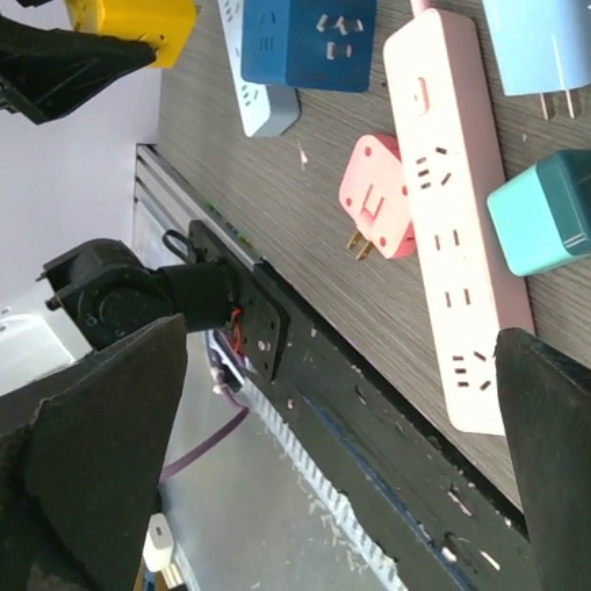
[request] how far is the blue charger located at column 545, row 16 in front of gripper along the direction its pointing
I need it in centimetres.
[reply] 12.8
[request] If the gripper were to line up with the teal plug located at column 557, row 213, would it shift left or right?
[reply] right
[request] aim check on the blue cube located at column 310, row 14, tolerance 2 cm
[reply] No
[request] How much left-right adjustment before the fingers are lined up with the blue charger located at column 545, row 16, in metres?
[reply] 0.075 right
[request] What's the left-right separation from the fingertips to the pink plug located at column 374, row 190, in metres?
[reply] 0.016 right
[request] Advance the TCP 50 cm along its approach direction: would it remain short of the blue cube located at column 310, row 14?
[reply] No
